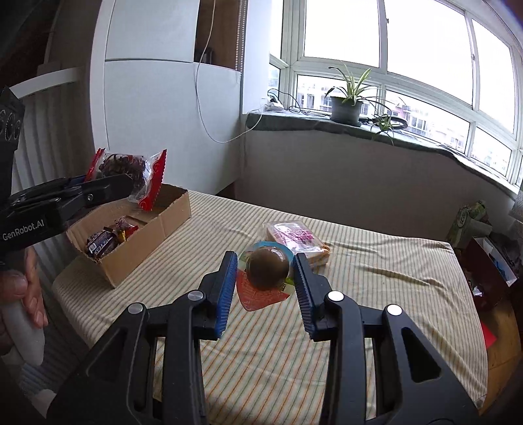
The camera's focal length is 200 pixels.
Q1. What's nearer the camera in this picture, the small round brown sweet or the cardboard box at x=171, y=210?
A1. The small round brown sweet.

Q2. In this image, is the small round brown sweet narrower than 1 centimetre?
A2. No.

